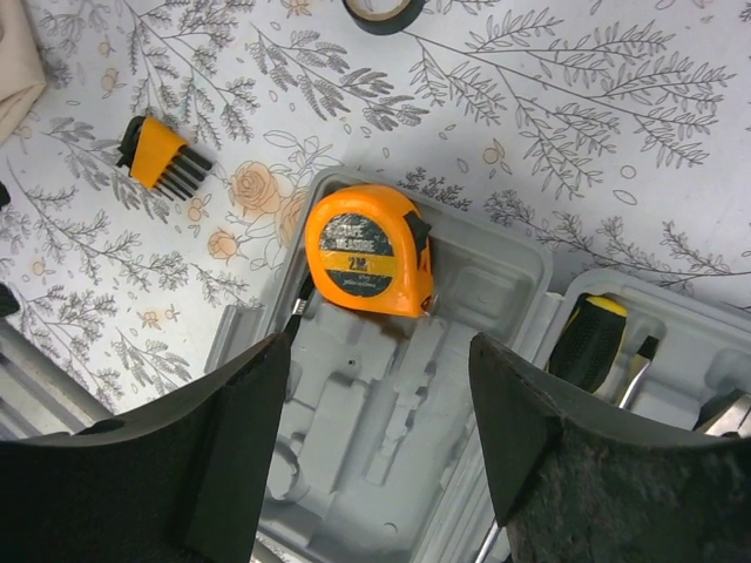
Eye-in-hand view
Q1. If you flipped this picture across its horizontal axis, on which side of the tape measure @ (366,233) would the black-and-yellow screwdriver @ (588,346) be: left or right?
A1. Right

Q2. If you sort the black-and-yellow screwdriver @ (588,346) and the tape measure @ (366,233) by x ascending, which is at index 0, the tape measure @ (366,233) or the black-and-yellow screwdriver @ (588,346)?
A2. The tape measure

